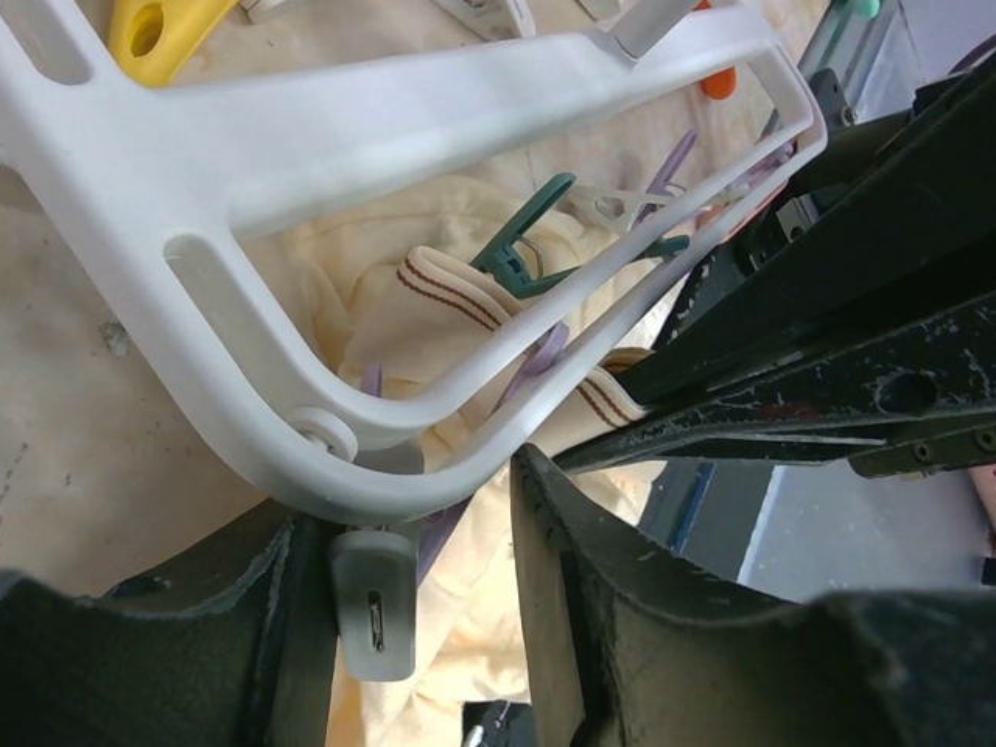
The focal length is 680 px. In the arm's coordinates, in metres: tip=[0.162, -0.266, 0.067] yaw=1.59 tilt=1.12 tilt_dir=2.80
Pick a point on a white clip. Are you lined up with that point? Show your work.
White clip: pixel (610, 209)
Where the gripper would land if it went straight down: (311, 461)
Gap right in the image ≈ 0.136 m
Gap up in the image ≈ 0.106 m
Image right, in the arm's axes = (cos(yaw), sin(yaw)) = (cos(1.59), sin(1.59)) = (-0.019, 1.000)
Image up, in the arm's axes = (-sin(yaw), cos(yaw)) = (-1.000, -0.019)
Move = gap right × image right + gap up × image up = 0.136 × (-0.019, 1.000) + 0.106 × (-1.000, -0.019) = (-0.109, 0.134) m
New position = tip + move = (0.162, -0.266) + (-0.109, 0.134) = (0.053, -0.132) m
Length of the move = √((-0.109)² + 0.134²) = 0.173 m
Lined up (within 0.02 m)? 0.173 ≥ 0.02, so no
